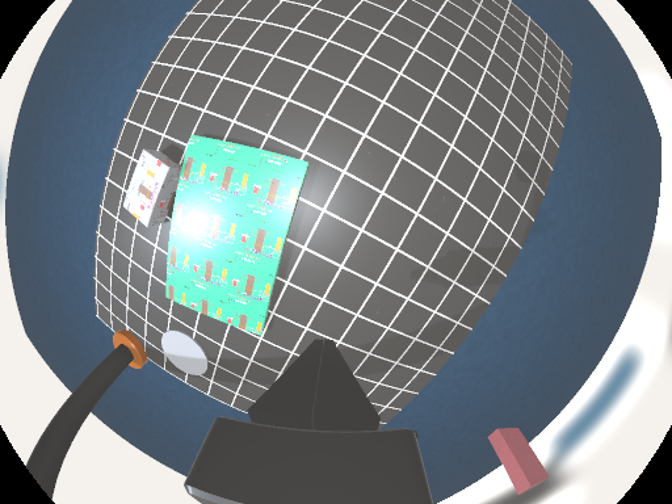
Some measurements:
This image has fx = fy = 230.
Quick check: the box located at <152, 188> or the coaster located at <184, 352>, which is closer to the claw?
Relative to the fingertips, the closer of the box and the coaster is the box.
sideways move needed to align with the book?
Measured left/right from the fingertips, the book sits 11.7 cm left.
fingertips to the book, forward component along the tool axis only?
Projected onto the approach axis, the distance from the fingertips to the book comes to 10.9 cm.
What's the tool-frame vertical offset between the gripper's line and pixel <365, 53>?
In gripper coordinates, the vertical delta from the gripper's pointing axis to pixel <365, 53> is 30.1 cm up.
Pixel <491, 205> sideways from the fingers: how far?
The left/right gap between the gripper fingers and pixel <491, 205> measures 22.6 cm right.
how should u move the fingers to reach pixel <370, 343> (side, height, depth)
The hand-frame displacement from the fingertips to pixel <370, 343> is 5.8 cm right, 10.0 cm down and 13.4 cm forward.
